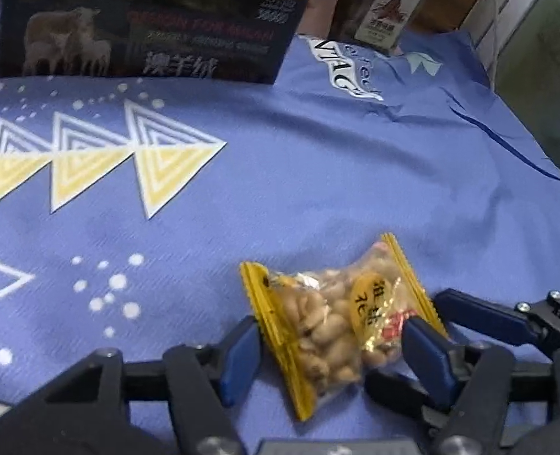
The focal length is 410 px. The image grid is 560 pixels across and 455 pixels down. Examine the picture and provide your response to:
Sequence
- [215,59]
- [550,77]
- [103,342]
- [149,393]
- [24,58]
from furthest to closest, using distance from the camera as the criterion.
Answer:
[550,77], [215,59], [24,58], [103,342], [149,393]

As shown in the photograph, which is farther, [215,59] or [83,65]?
[215,59]

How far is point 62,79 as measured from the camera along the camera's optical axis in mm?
216

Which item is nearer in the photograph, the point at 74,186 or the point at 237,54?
the point at 74,186

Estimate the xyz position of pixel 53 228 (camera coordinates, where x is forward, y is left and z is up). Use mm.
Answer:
(158, 99, 0)

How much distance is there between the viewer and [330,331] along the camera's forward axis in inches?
5.73

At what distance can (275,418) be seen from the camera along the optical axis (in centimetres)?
13.9

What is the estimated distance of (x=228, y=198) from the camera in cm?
20.7

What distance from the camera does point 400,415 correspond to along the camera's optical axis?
0.501 ft

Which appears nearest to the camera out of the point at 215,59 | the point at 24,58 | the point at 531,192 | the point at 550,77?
the point at 24,58

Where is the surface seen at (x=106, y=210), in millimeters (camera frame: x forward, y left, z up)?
(176, 80, 8)

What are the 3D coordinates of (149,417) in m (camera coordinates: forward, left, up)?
(0.120, 0.045, -0.062)

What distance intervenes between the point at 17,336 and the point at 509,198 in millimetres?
378

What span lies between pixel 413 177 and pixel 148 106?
189 millimetres

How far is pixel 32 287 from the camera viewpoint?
0.14m

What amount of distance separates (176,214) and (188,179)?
0.03m

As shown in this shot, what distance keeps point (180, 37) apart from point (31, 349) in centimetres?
19.9

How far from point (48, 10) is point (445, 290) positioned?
0.909 ft

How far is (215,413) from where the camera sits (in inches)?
2.79

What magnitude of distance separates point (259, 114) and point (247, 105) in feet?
0.04

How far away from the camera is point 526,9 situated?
0.52 metres

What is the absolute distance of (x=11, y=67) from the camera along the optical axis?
20.2 centimetres

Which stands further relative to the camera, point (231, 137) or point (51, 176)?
point (231, 137)
